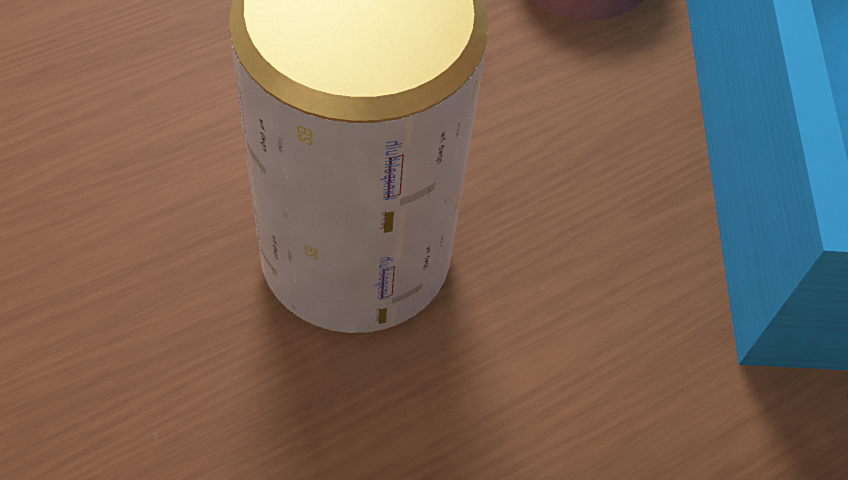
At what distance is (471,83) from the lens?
0.876 feet

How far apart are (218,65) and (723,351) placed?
0.22 m

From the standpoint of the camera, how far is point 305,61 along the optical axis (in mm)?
256

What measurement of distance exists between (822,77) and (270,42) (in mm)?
175

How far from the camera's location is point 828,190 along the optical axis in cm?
30.5

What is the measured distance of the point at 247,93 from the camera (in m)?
0.27

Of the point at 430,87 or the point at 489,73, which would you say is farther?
the point at 489,73

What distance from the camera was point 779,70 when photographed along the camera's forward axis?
1.098ft

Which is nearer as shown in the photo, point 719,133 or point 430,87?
point 430,87

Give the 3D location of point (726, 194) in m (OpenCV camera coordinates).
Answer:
(0.109, -0.016, 0.380)

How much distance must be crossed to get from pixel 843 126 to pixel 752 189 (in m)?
0.08

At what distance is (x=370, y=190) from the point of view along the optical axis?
0.28m

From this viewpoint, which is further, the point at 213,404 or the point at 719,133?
the point at 719,133

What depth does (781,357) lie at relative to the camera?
352 mm

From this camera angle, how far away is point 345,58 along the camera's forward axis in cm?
25.8

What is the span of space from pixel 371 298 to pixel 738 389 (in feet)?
0.42

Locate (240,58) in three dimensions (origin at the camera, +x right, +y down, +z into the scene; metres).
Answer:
(-0.045, -0.045, 0.260)
